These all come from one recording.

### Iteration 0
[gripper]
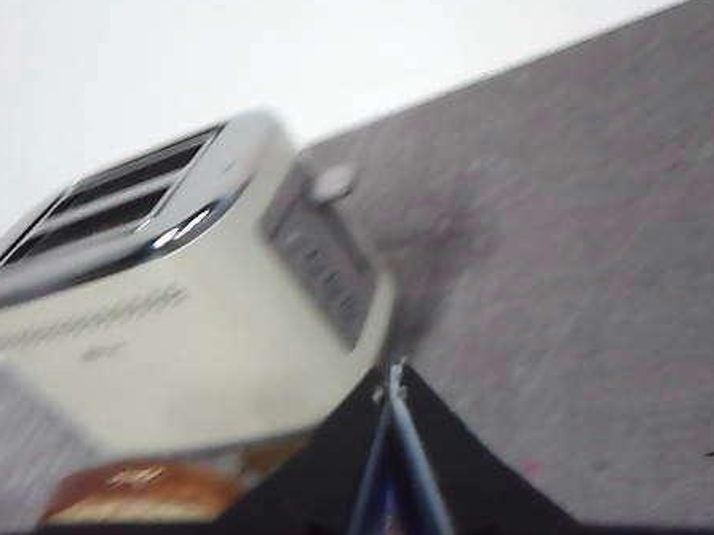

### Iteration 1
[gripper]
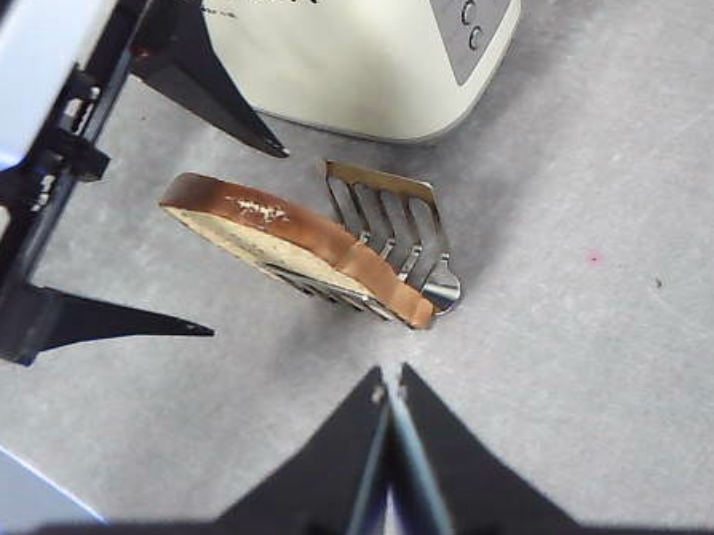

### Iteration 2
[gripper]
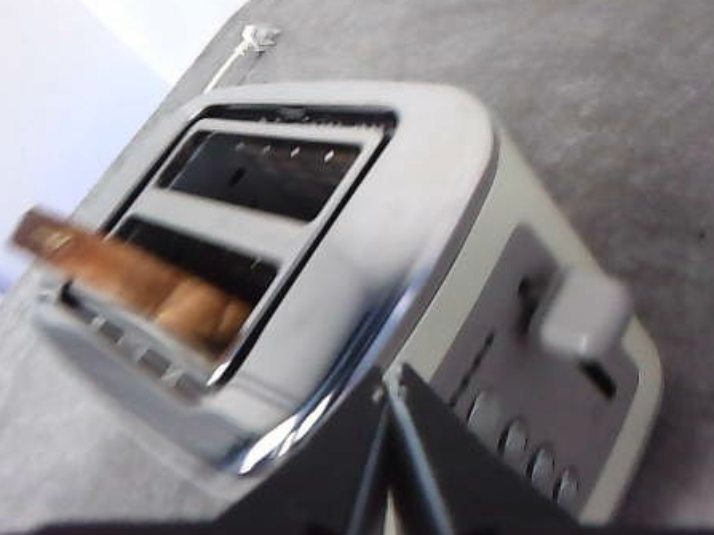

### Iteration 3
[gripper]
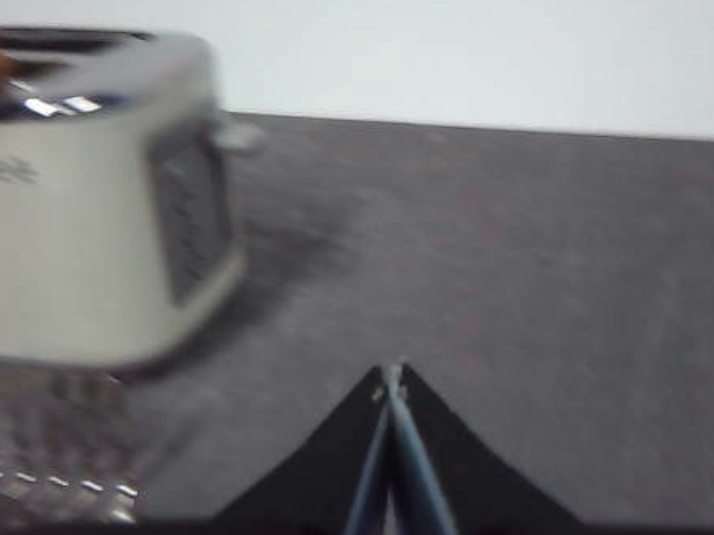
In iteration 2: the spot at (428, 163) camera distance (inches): 8.9
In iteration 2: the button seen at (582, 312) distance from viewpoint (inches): 8.6
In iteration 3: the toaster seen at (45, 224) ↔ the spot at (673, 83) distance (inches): 23.3
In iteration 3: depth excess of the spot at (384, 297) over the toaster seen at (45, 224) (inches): 5.3
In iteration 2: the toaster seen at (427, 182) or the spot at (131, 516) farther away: spot at (131, 516)
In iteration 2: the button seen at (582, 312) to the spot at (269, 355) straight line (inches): 3.8
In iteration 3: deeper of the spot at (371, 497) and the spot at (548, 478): spot at (548, 478)
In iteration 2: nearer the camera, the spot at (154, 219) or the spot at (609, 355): spot at (609, 355)
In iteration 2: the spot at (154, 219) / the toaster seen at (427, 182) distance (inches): 6.1
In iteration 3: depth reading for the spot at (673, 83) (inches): 27.4
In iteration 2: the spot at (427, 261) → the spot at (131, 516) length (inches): 15.5
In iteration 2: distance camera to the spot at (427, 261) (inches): 8.1
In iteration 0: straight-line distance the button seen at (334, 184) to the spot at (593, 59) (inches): 14.9
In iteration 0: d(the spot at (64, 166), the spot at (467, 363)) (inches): 29.2
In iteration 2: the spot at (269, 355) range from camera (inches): 8.6
